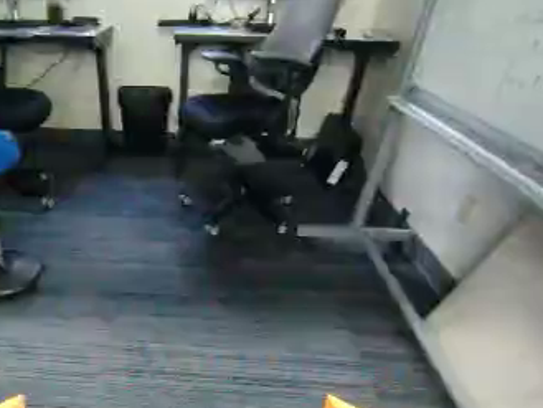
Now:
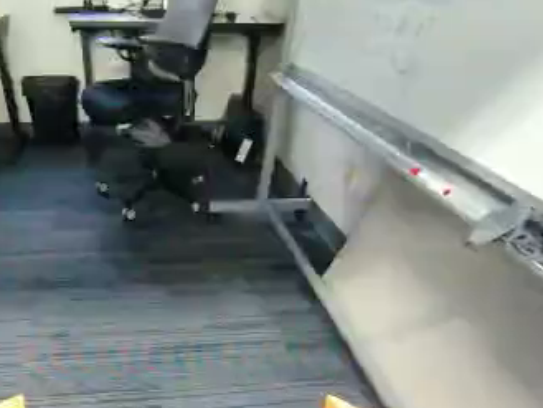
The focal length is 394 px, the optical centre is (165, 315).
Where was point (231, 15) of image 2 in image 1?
[340, 31]
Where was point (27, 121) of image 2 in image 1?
[118, 129]
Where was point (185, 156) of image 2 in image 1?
[275, 174]
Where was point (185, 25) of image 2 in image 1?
[298, 41]
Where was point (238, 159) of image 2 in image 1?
[330, 181]
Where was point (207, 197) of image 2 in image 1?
[295, 219]
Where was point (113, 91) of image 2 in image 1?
[212, 106]
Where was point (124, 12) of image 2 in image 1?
[228, 26]
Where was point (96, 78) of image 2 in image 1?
[192, 91]
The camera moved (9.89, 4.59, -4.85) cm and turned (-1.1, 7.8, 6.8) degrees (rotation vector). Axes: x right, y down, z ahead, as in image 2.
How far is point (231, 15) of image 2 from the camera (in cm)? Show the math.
Match in image 1: (340, 31)
Lens distortion: small
Without the rotation = (340, 31) rotated by (1.1, -7.8, -6.8) degrees = (248, 17)
Disparity in x = 248 - 231 = 17 px
Pixels from centre = 248 - 165 = 83 px
Depth = (focal length * move right - pixels from centre * move ahead) / disparity = (394 * 9.89 - 83 * (-4.85)) / 17 = (3896.66 - (-402.55)) / 17 = 4299.21 / 17 = 252.9 cm
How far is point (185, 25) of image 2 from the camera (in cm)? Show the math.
Match in image 1: (298, 41)
Lens distortion: small
Without the rotation = (298, 41) rotated by (1.1, -7.8, -6.8) degrees = (209, 28)
Disparity in x = 209 - 185 = 24 px
Pixels from centre = 209 - 165 = 44 px
Depth = (focal length * move right - pixels from centre * move ahead) / disparity = (394 * 9.89 - 44 * (-4.85)) / 24 = (3896.66 - (-213.4)) / 24 = 4110.06 / 24 = 171.3 cm
